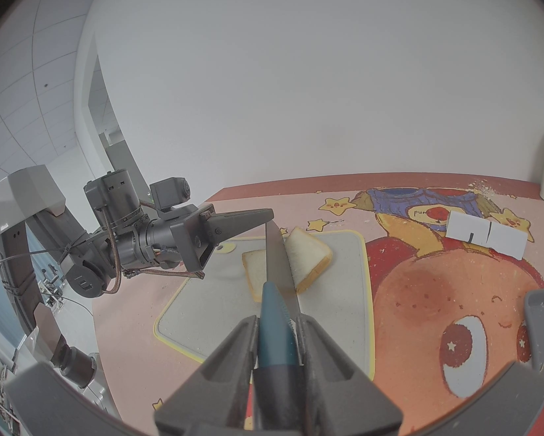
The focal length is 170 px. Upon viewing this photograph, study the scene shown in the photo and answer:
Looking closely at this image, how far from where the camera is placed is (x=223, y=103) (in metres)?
0.462

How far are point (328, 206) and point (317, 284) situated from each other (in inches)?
6.69

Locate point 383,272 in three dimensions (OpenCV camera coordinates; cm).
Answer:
(11.6, 5.6, 15.3)

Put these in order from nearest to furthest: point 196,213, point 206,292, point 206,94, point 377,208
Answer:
point 196,213
point 206,292
point 377,208
point 206,94

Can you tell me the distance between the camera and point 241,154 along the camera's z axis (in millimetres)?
544

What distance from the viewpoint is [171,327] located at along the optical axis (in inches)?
6.67

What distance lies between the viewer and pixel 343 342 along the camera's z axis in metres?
0.109

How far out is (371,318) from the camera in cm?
11.7

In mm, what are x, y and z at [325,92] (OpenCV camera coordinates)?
(116, -280, 324)

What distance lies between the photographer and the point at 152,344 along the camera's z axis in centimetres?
15.1

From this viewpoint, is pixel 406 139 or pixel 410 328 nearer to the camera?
pixel 410 328

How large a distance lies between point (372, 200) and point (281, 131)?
29.4 cm

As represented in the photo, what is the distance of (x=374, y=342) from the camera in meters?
0.100

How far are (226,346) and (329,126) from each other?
0.435 m

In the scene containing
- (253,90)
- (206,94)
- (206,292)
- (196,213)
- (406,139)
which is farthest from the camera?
(206,94)

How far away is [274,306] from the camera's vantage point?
0.083m

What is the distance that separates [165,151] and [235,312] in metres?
0.881

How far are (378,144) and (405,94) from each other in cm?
12.3

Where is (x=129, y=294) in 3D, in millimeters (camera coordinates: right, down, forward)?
(-279, 142, 258)

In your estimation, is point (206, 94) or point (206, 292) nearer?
point (206, 292)

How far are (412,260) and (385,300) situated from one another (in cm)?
6.3

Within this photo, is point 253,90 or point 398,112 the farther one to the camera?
point 253,90

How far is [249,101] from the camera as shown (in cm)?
42.2
